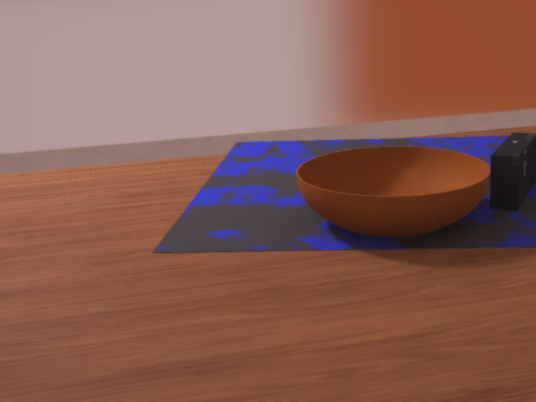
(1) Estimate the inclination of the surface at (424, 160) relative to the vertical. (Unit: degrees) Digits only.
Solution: 14
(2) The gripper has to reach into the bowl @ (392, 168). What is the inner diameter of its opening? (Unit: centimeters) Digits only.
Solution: 16.4
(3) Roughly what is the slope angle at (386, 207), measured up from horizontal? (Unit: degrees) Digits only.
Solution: 81
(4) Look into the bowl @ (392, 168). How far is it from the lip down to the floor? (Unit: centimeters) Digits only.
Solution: 4.4
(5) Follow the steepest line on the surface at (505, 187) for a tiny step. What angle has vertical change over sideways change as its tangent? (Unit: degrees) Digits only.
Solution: 90
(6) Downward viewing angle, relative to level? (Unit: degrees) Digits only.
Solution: 17
